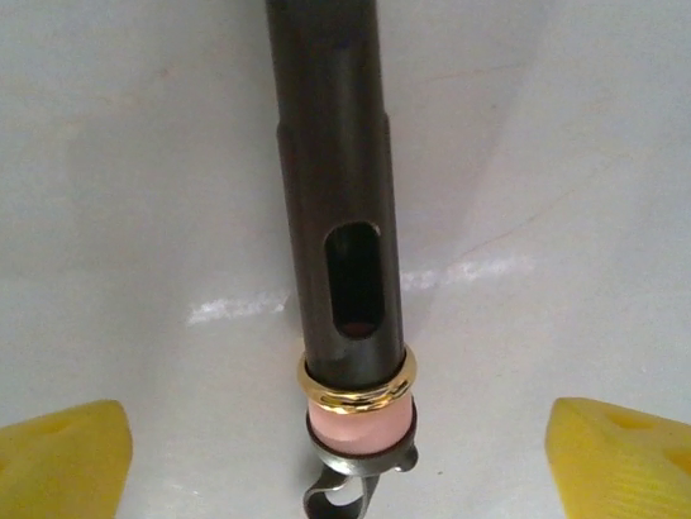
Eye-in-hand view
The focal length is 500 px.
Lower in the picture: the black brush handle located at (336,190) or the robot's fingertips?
The robot's fingertips are lower in the picture.

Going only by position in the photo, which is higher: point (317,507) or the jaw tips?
In the photo, the jaw tips appear higher than point (317,507).

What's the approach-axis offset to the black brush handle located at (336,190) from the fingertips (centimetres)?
Estimated 2.0 cm.

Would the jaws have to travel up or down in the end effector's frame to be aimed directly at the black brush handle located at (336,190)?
Move the gripper up.

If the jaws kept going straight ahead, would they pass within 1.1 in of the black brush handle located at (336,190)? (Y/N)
N

